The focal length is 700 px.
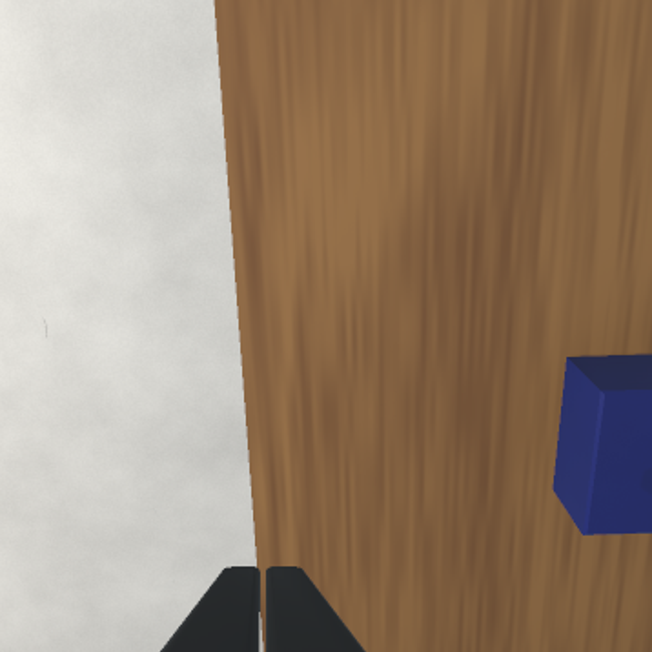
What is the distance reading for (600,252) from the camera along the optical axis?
0.26 meters

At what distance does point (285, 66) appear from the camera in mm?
226

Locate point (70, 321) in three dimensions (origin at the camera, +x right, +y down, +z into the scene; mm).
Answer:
(-95, -2, 253)

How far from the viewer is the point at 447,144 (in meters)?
0.24

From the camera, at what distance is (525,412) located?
27.9cm

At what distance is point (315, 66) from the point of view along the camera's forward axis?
22.7 centimetres

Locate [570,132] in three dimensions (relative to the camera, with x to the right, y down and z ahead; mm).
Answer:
(83, -66, 241)

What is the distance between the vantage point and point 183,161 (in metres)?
0.23

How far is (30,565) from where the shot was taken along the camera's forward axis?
0.951 feet

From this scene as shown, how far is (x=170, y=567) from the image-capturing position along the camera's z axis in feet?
0.97

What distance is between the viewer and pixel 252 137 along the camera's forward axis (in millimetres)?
234
